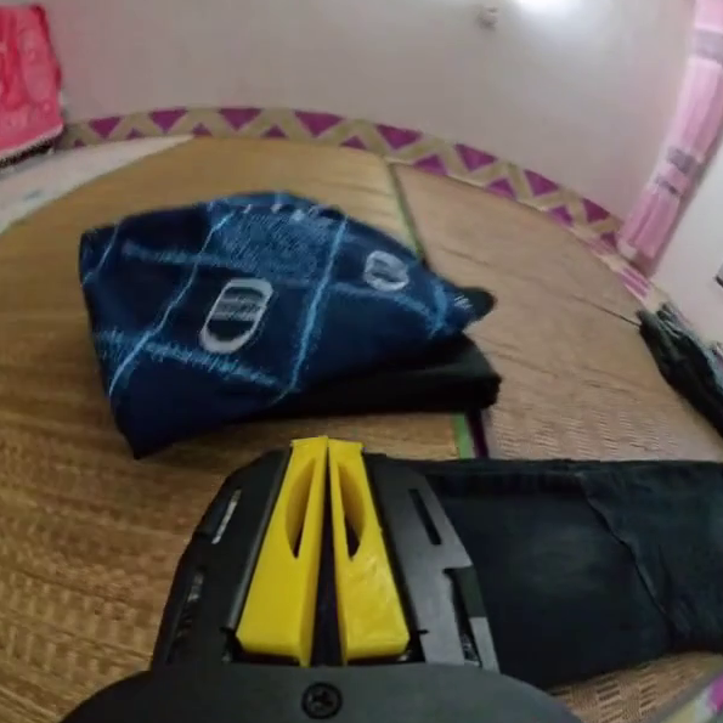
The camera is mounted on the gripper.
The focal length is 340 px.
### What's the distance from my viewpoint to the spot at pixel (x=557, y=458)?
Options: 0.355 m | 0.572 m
0.355 m

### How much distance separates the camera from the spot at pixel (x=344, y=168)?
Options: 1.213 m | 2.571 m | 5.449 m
1.213 m

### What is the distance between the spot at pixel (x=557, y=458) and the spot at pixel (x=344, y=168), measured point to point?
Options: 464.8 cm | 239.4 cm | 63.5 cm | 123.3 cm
123.3 cm

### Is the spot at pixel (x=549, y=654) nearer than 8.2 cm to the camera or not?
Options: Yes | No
No

